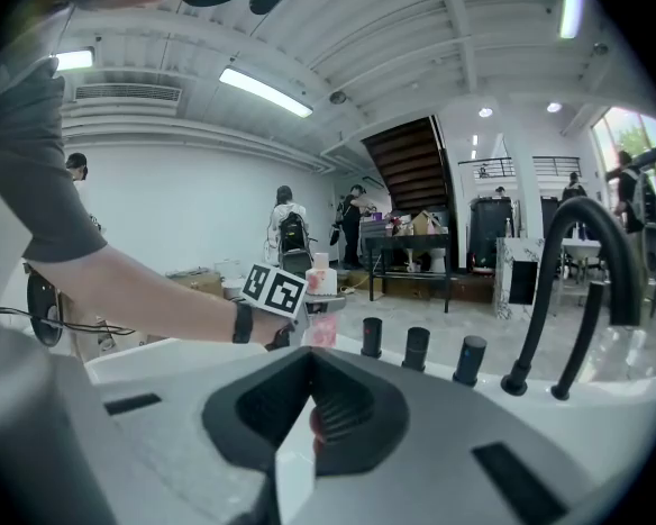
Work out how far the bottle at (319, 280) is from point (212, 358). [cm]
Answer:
41.2 cm.
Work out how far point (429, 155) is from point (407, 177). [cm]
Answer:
66.2 cm.
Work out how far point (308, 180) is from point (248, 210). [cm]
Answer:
163.1 cm.
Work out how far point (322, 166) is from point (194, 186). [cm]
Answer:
261.6 cm.
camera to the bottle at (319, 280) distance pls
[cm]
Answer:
34.3 cm.
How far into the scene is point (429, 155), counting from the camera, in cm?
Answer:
270.9 cm.
